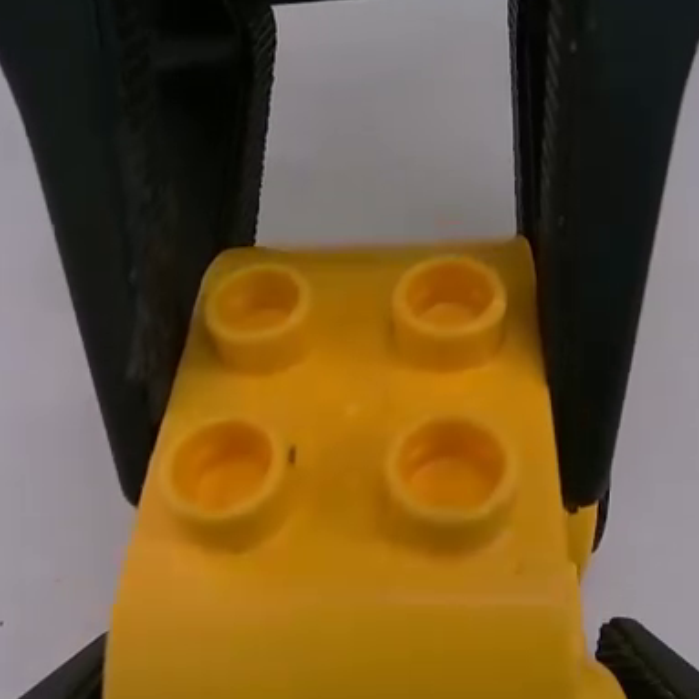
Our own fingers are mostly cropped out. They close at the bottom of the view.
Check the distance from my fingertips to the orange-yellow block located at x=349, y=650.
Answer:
4.9 centimeters
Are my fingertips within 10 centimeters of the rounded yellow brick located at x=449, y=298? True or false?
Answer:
true
